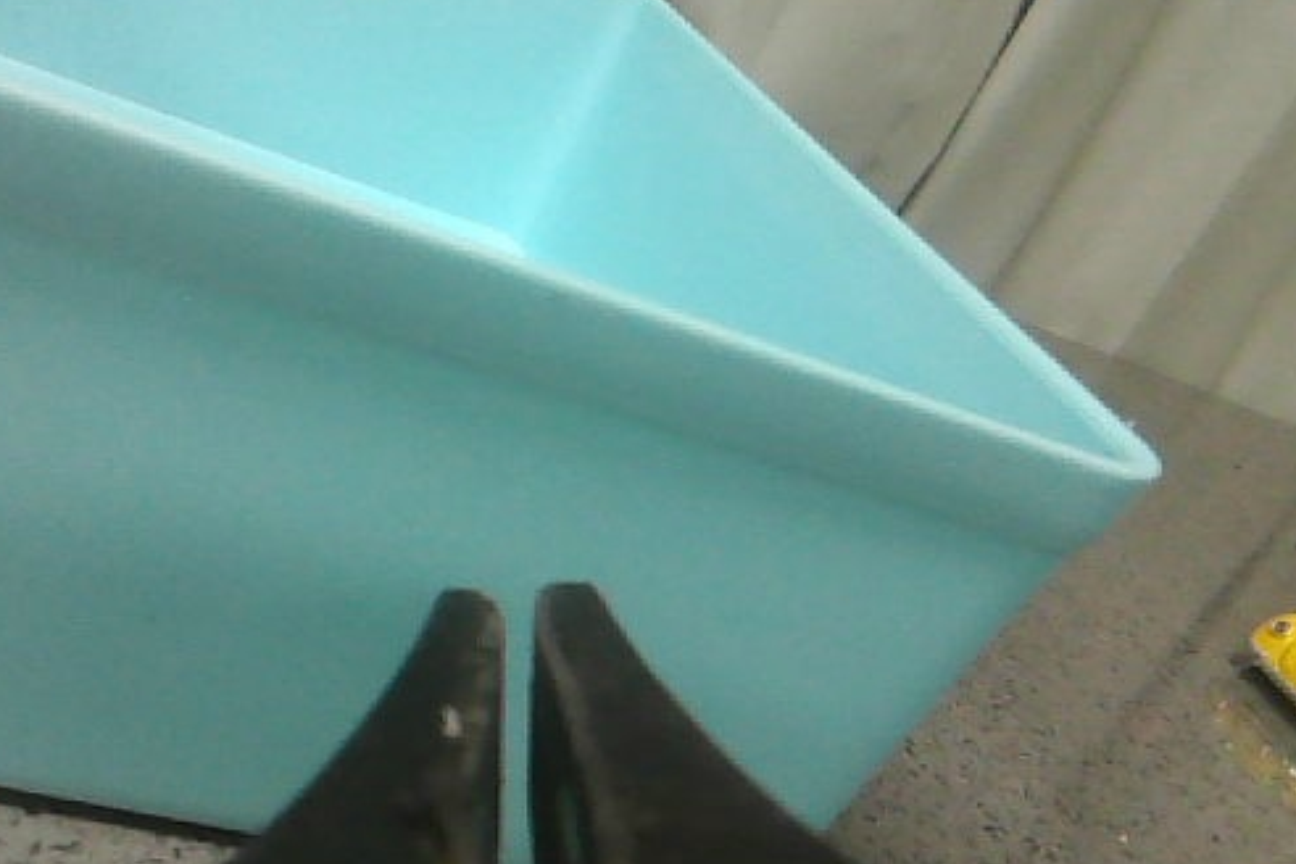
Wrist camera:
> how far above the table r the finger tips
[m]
0.079 meters
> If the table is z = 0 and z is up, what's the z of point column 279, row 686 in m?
0.036 meters
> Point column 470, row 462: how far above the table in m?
0.079 meters
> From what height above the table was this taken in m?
0.151 meters
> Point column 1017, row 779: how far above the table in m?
0.000 meters
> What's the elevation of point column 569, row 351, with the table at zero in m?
0.098 meters
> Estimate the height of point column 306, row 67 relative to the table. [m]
0.041 meters
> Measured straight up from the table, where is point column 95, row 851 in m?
0.000 meters
